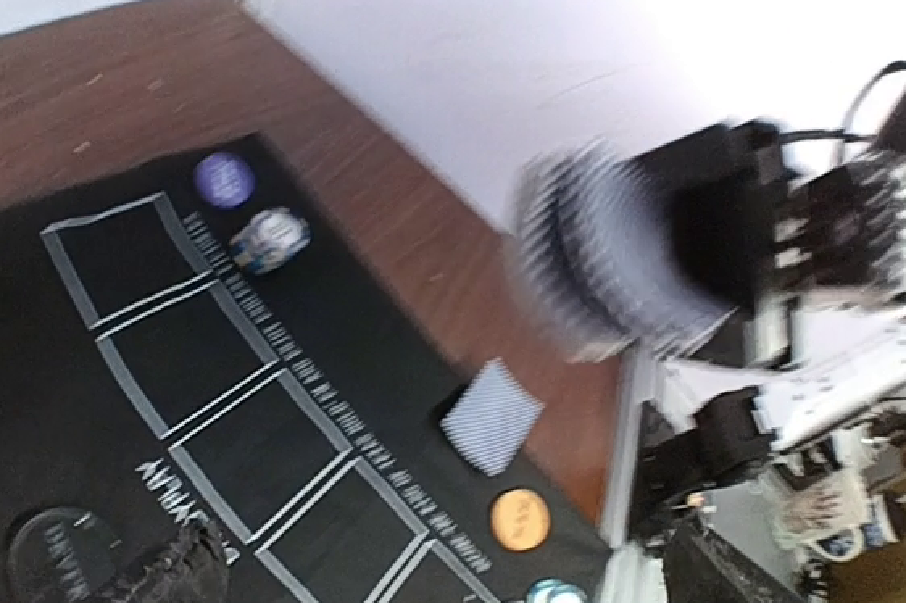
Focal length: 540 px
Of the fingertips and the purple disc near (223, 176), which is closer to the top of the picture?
the purple disc near (223, 176)

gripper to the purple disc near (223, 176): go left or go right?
left

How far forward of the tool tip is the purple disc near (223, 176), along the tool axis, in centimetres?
33.3

